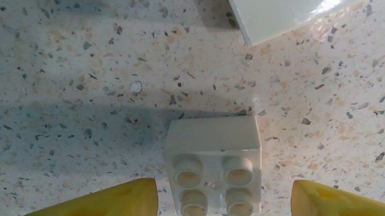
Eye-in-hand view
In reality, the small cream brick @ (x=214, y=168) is 1.2in wide.
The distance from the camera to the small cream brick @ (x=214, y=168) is 3.4in.
